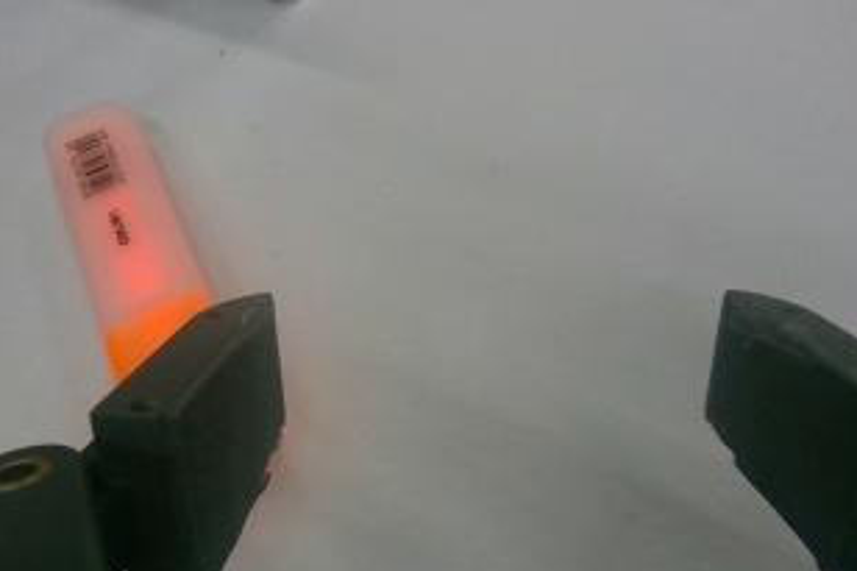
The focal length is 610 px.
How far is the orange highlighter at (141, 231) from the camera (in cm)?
13.6
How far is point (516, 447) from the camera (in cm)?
12.6
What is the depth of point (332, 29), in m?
0.197
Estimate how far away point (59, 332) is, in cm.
14.8
